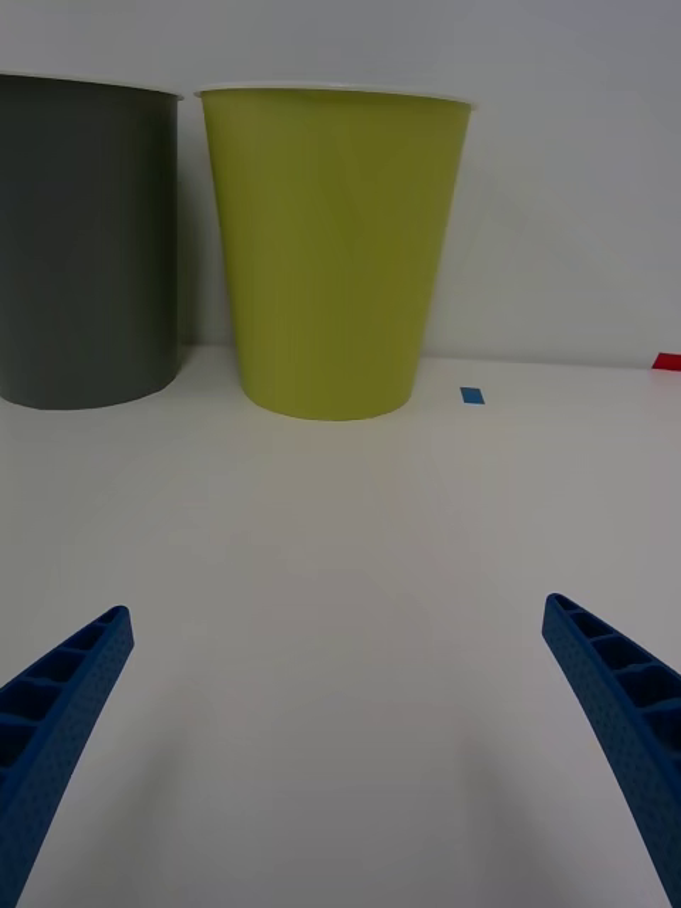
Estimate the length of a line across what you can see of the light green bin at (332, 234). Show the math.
Physical size ≈ 22.7 cm
Opposite edges: (334, 88), (334, 419)
Apparent size = 419 - 88 = 331 px
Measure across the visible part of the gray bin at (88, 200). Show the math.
Physical size ≈ 22.6 cm
Opposite edges: (89, 82), (89, 406)
Apparent size = 406 - 82 = 324 px
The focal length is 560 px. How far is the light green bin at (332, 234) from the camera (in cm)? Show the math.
Distance = focal length · physical size / apparent size = 560 · 22.7 / 331 = 38.4 cm
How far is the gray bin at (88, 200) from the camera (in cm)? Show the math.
Distance = focal length · physical size / apparent size = 560 · 22.6 / 324 = 39.1 cm
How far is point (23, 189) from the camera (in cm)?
36.1
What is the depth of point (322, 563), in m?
0.30
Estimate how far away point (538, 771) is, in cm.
20.4
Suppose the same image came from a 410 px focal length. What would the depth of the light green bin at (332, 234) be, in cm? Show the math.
Distance = focal length · physical size / apparent size = 410 · 22.7 / 331 = 28.1 cm
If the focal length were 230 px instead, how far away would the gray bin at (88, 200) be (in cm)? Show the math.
Distance = focal length · physical size / apparent size = 230 · 22.6 / 324 = 16.0 cm
